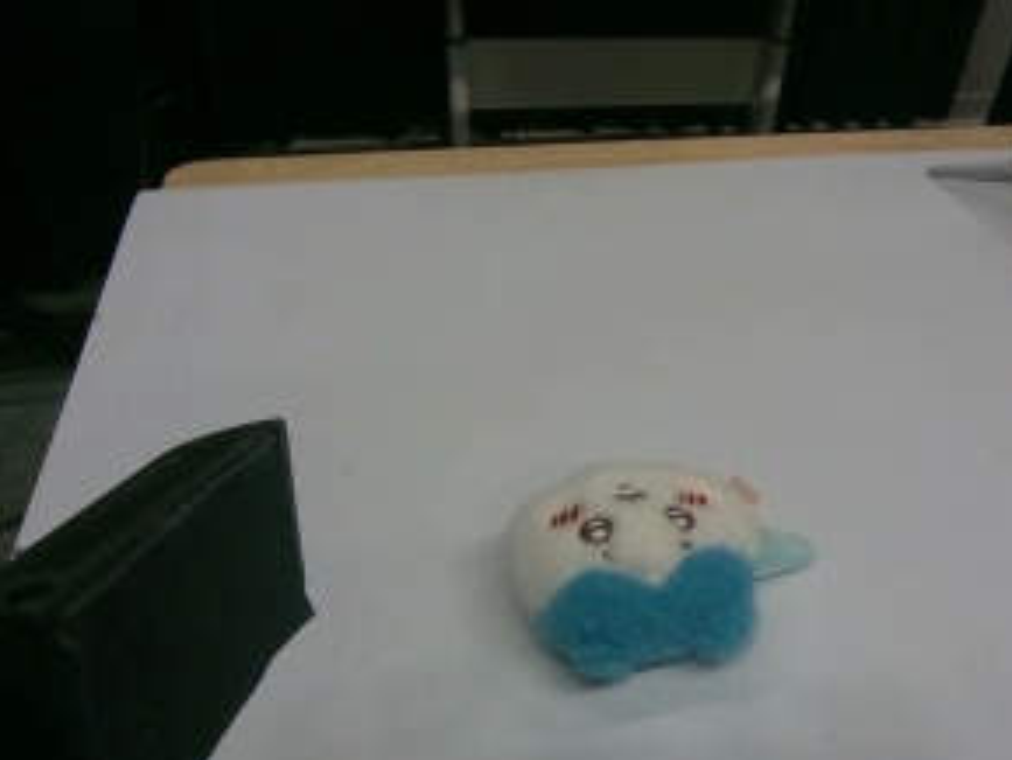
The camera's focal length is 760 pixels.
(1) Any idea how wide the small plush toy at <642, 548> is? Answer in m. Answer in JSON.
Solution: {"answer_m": 0.051}
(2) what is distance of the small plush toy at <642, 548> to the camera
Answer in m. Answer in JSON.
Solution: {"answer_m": 0.181}
